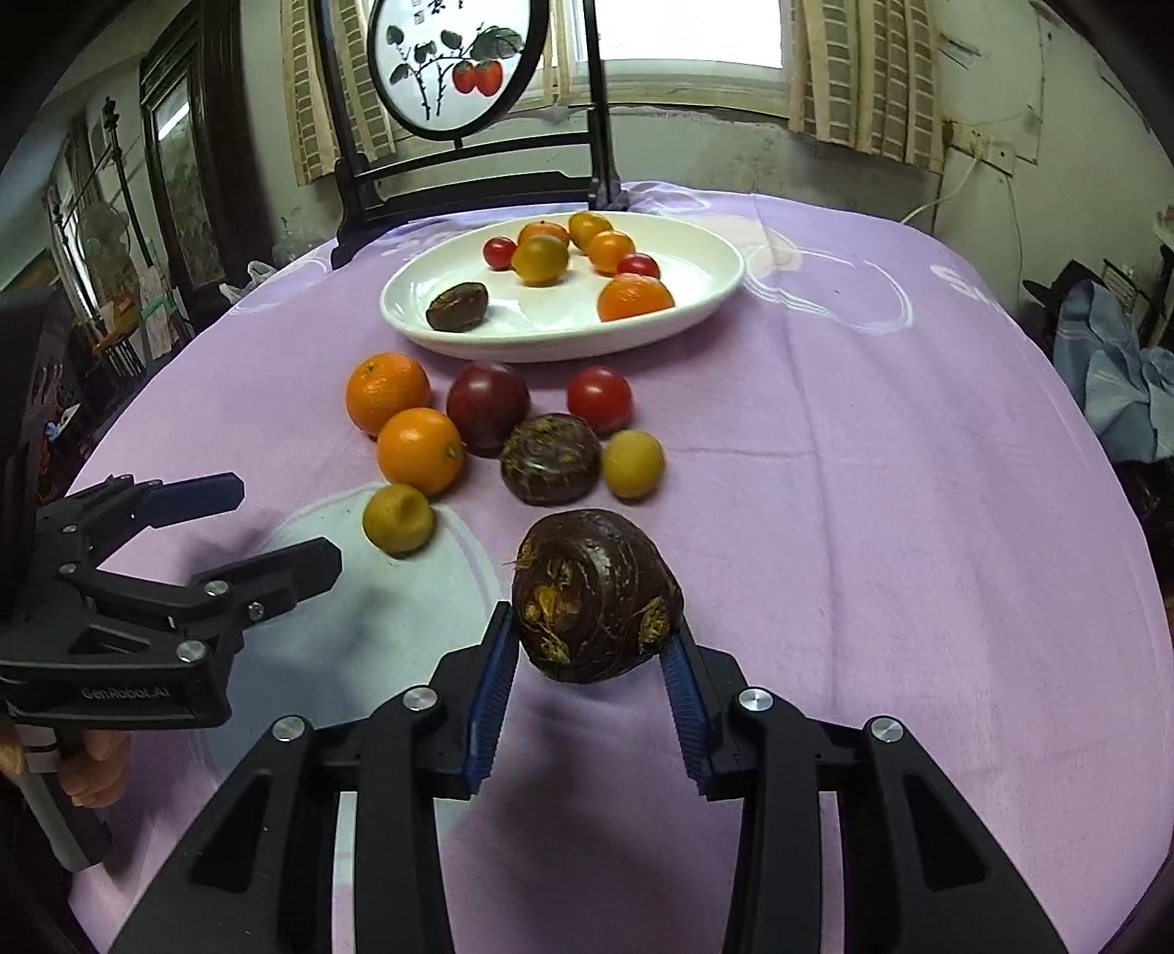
the dark wrinkled fruit near <596, 594> width (real): 0.038 m
Euclidean the red tomato near <596, 392>–the white plate near <690, 253>: 0.203 m
